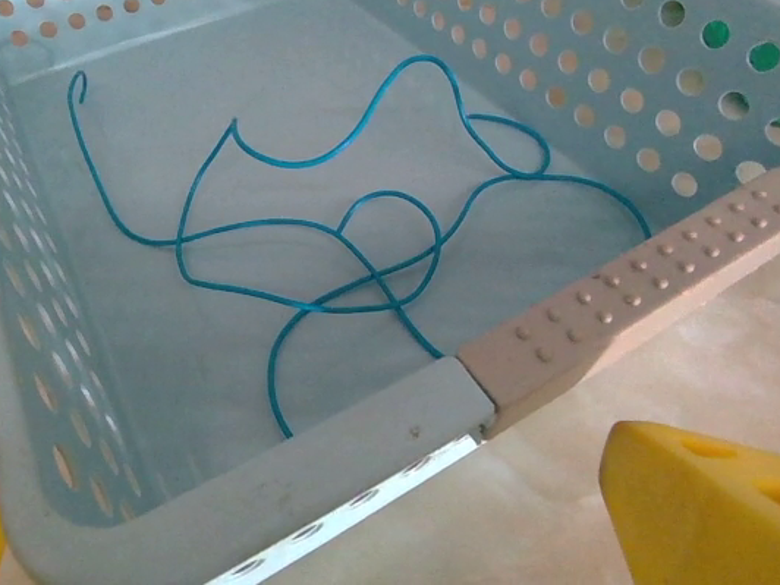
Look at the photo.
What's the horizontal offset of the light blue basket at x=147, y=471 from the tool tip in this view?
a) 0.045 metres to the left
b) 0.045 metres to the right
a) 0.045 metres to the left
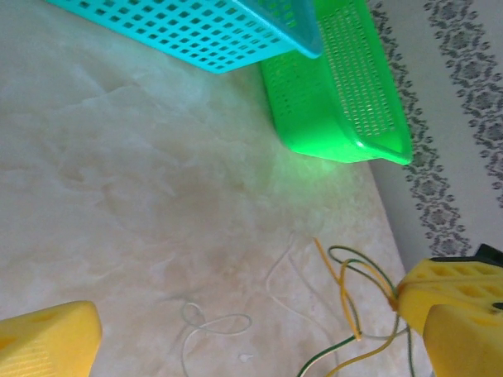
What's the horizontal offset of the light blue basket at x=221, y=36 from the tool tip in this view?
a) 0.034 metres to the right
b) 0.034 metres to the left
b) 0.034 metres to the left
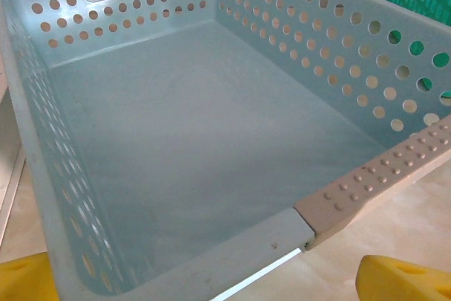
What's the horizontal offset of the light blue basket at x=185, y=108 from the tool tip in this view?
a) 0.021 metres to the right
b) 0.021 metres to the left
b) 0.021 metres to the left
